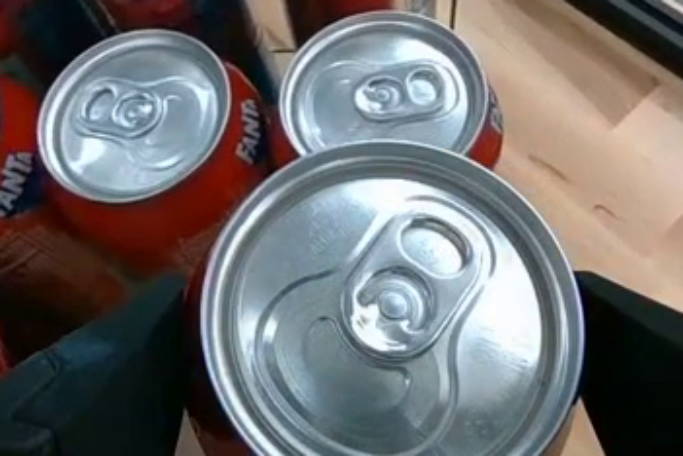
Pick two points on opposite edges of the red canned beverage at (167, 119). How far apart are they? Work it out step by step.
Real span ≈ 6.0 cm
Edges: (80, 232), (216, 57)
Span in the image = √((216 - 80)² + (232 - 57)²) = 222 px
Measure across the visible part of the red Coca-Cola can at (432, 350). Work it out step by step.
Real span ≈ 5.2 cm
Edges: (195, 336), (581, 360)
Span in the image = √((581 - 195)² + (360 - 336)²) = 387 px
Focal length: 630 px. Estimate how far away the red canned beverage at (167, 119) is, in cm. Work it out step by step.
Depth = focal length × real span / span in the image = 630 × 6.0 / 222 = 17.0 cm
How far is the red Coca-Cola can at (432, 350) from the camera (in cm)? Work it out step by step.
Depth = focal length × real span / span in the image = 630 × 5.2 / 387 = 8.5 cm
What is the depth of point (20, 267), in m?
0.196
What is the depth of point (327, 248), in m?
0.092
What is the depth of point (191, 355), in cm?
9.0
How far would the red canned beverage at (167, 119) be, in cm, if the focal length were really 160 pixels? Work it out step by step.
Depth = focal length × real span / span in the image = 160 × 6.0 / 222 = 4.3 cm
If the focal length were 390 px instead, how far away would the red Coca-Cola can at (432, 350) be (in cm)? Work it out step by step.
Depth = focal length × real span / span in the image = 390 × 5.2 / 387 = 5.2 cm
